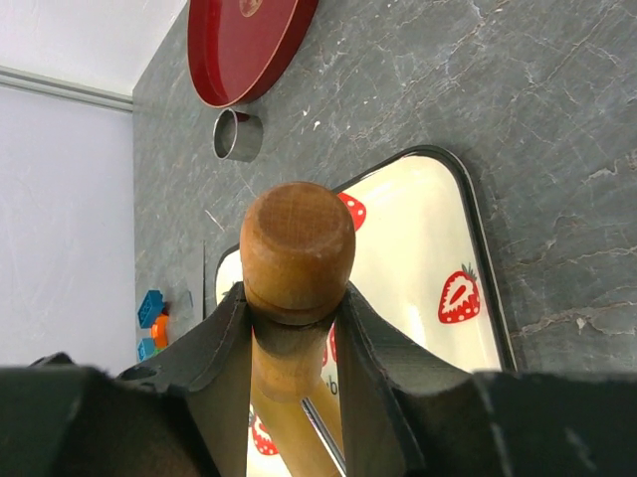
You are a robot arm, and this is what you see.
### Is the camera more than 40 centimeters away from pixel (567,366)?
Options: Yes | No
No

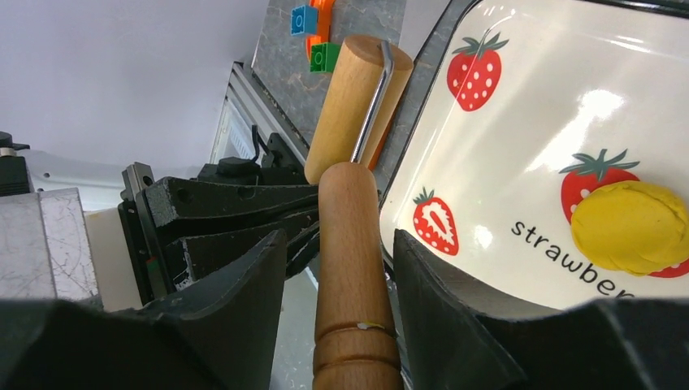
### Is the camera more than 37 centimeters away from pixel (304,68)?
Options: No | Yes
Yes

